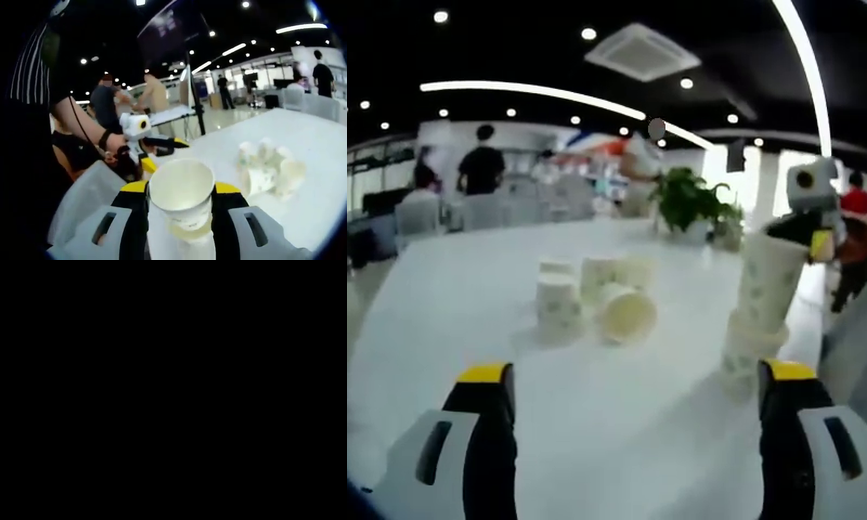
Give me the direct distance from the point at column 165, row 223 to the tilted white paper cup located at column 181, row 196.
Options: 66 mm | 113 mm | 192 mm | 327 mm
192 mm
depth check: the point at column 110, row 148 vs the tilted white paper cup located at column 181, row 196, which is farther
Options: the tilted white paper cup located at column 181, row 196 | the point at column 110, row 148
the point at column 110, row 148
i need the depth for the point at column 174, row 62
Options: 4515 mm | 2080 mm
4515 mm
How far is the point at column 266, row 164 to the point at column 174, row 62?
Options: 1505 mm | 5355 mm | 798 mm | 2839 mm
5355 mm
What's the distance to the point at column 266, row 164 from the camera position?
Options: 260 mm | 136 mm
260 mm
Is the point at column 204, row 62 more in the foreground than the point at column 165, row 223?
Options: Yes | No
No
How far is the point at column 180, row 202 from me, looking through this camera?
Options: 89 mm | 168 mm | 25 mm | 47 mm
89 mm
